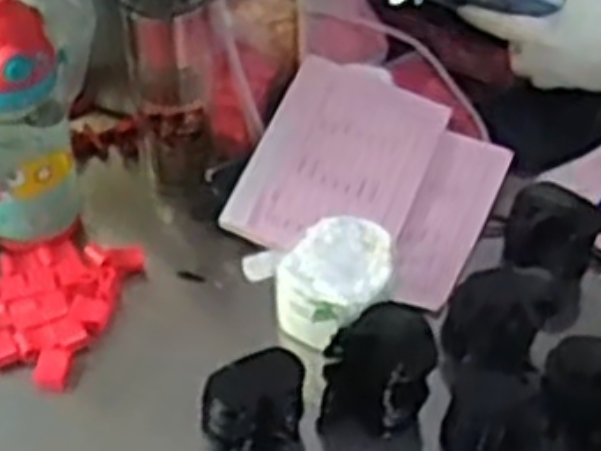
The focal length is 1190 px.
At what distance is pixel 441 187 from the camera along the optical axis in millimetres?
922

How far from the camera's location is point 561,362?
0.774 metres

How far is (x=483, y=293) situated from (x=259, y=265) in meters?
0.165

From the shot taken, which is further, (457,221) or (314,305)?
(457,221)

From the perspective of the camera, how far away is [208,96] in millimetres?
923

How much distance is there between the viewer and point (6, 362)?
80.3 cm

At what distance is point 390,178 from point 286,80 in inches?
4.72

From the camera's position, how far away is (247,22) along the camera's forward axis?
3.120ft

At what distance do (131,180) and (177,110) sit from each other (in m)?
0.109

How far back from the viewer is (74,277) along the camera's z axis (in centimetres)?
84.1

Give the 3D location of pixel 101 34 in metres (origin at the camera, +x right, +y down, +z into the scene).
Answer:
(-0.164, -0.158, 0.973)

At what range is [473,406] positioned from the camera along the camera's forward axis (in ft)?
2.426

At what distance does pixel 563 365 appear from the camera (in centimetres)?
77.2

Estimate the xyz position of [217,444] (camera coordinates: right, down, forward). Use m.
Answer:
(-0.052, 0.136, 0.739)

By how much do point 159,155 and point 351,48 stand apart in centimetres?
19.1

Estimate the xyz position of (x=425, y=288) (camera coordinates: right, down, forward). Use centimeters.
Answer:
(8.9, 4.5, 86.2)

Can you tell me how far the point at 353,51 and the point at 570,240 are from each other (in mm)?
246

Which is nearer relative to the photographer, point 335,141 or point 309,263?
point 309,263

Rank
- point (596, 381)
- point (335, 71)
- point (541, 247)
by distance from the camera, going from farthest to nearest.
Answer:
point (335, 71) → point (541, 247) → point (596, 381)

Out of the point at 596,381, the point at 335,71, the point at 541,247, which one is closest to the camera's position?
the point at 596,381

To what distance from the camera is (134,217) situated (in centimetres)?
97.0

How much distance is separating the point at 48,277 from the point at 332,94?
26.9 centimetres
